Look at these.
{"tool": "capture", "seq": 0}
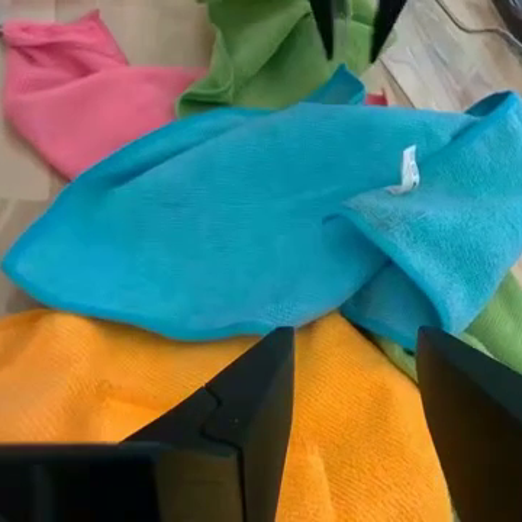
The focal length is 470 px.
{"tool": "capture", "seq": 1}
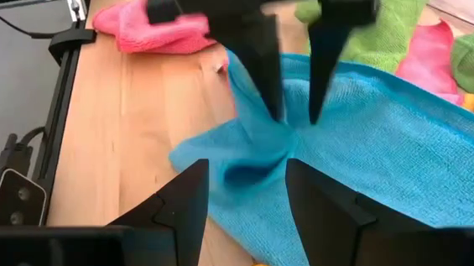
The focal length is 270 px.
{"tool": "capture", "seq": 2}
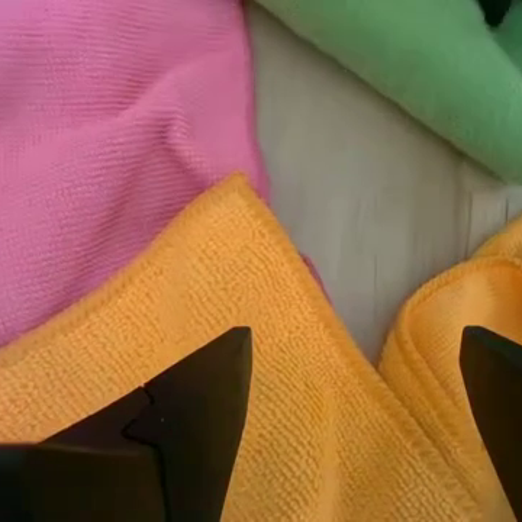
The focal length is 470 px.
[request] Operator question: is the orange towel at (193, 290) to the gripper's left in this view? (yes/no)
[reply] yes
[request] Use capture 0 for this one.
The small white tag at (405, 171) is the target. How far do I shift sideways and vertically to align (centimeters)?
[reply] 2.9 centimetres to the right / 1.9 centimetres up
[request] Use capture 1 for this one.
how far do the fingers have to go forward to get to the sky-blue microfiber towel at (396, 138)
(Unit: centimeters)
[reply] 9.0 centimetres
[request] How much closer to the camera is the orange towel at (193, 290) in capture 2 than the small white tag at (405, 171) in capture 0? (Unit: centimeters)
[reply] 7.5 centimetres
